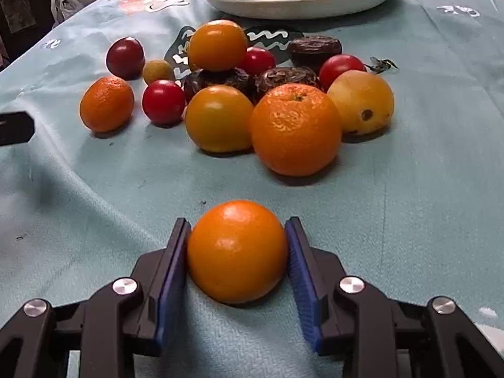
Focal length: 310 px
In pixel coordinates where y counts downward from the top row, which of the red tomato seen at 164,101 or the lone orange seen at 237,251 has the smaller y value?
The red tomato

Tap the dark red plum seen at 125,58 on its side nearest the yellow-orange fruit seen at 220,119. Does it scoot left or right as the camera sees it?
Left

Does `assert z(the yellow-orange fruit seen at 220,119) <= z(the lone orange seen at 237,251)` pass, with z the distance along the camera's optical axis?
No

If a loop walks image rows from top to bottom, which of the big orange seen at 295,128 or the lone orange seen at 237,251 does it hit first?
The big orange

In the camera image, is it false that the dark red plum seen at 125,58 isn't on the big orange seen at 295,128's right?
No

